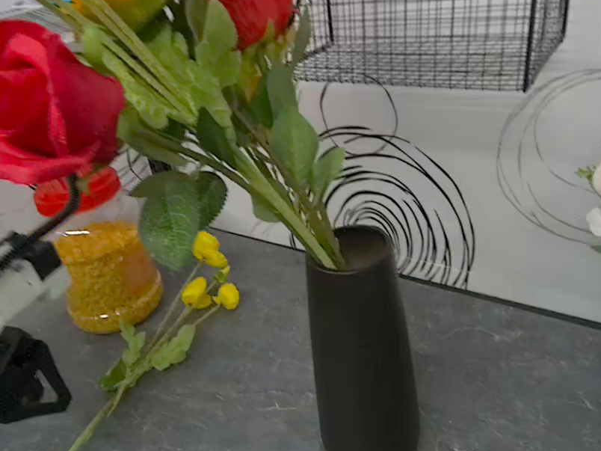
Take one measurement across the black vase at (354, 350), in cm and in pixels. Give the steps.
Actual size ≈ 8.1 cm
Edge pixels: (313, 355), (409, 344)
Size in pixels = √((409 - 313)² + (355 - 344)²) = 97 px
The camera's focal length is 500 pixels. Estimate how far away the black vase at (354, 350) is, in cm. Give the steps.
Distance from the camera = focal length × actual size / size in pixels = 500 × 8.1 / 97 = 41.8 cm
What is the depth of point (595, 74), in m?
0.520
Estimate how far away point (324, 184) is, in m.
0.365
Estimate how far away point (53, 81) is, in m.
0.180
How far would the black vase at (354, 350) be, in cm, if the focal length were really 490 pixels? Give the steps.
Distance from the camera = focal length × actual size / size in pixels = 490 × 8.1 / 97 = 40.9 cm
